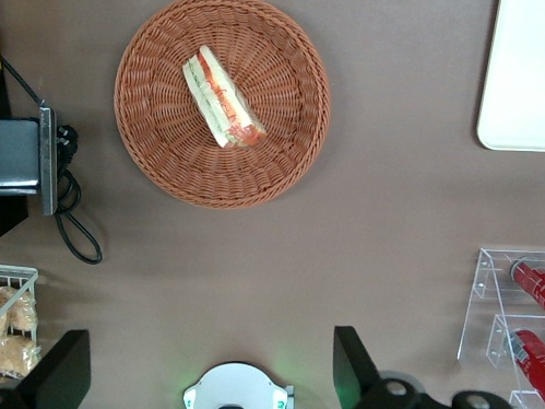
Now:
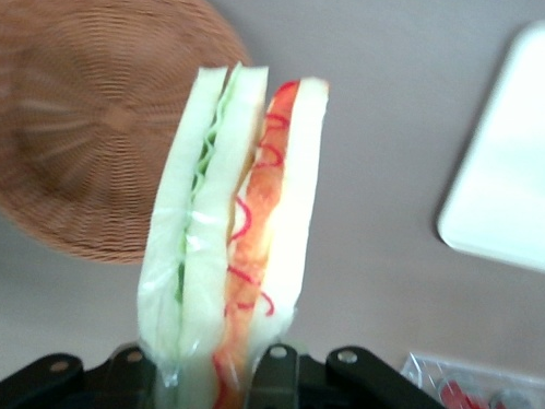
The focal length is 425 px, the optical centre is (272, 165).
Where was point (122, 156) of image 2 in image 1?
hidden
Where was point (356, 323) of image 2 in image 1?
[430, 228]
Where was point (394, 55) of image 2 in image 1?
[412, 11]
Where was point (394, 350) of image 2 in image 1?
[468, 248]
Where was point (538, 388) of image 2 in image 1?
out of view
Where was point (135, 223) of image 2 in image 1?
[249, 177]
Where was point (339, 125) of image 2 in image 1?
[382, 73]
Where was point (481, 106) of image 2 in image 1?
[488, 34]
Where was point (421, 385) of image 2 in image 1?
[496, 273]
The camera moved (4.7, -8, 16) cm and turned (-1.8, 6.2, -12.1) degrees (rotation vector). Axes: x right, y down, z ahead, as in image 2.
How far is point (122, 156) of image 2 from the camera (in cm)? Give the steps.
In image 1: hidden, so can't triangulate
Depth ≈ 45.5 cm
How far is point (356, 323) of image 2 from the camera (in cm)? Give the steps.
In image 1: (430, 228)
Lens distortion: small
Without the rotation = (430, 228) rotated by (1.8, -6.2, 12.1) degrees = (365, 239)
Parallax in y = 239 − 323 = -84 px
Pixels from centre = 239 − 165 = 74 px
Depth = (focal length × move down − pixels from centre × move ahead) ÷ parallax = (425 × (-8) − 74 × 16) ÷ (-84) = (-3400 − 1184) ÷ (-84) = -4584 ÷ (-84) = 54.6 cm
